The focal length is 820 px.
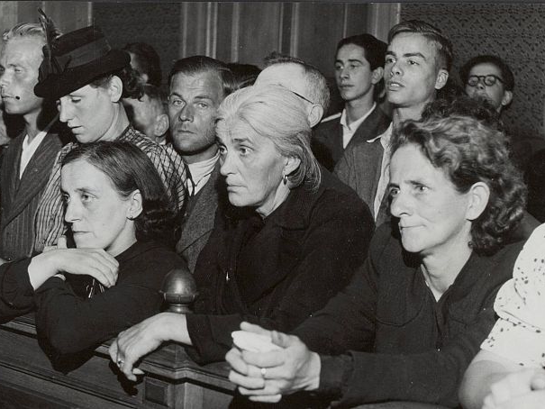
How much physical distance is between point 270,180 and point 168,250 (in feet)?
1.24

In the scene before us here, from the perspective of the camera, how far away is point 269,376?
5.55 ft

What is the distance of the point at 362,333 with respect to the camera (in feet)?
7.12

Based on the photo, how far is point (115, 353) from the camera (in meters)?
2.11

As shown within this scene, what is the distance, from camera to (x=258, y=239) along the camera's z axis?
97.1 inches

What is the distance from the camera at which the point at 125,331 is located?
6.89ft

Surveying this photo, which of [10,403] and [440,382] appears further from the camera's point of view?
[10,403]

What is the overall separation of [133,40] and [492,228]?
402 centimetres

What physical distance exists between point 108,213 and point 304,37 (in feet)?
9.20

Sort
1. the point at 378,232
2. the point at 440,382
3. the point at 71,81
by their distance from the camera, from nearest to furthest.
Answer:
1. the point at 440,382
2. the point at 378,232
3. the point at 71,81

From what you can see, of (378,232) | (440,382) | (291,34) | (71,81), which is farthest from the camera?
(291,34)

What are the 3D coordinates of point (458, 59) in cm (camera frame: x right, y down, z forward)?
(92, -72, 411)

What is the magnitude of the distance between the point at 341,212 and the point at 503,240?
1.69 ft

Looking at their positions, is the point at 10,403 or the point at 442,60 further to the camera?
the point at 442,60

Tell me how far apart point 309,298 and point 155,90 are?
201 cm

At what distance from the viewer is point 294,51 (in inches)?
198

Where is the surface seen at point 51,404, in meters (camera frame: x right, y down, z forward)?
(-0.63, 0.57, 2.34)

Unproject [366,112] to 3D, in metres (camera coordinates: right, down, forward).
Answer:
(0.48, -0.47, 4.23)

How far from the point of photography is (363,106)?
4.23 meters

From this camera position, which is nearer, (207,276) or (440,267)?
(440,267)

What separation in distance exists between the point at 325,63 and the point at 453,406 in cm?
343

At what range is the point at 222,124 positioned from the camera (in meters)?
2.49

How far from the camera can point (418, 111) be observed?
337cm
